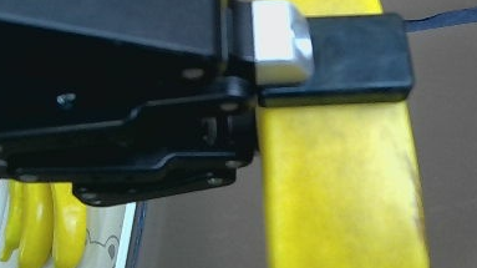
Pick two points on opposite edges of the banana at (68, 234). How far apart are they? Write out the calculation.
Real size ≈ 3.4 cm
Edge pixels: (54, 234), (85, 234)
Size in pixels = 85 − 54 = 31 px
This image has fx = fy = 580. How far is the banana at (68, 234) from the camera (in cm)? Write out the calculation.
Distance = focal length × real size ÷ size in pixels = 580 × 3.4 ÷ 31 = 63.6 cm
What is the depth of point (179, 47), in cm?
10.8
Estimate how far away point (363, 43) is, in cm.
13.5
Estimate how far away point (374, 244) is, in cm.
13.0
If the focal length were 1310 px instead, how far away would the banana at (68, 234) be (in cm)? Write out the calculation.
Distance = focal length × real size ÷ size in pixels = 1310 × 3.4 ÷ 31 = 143.7 cm
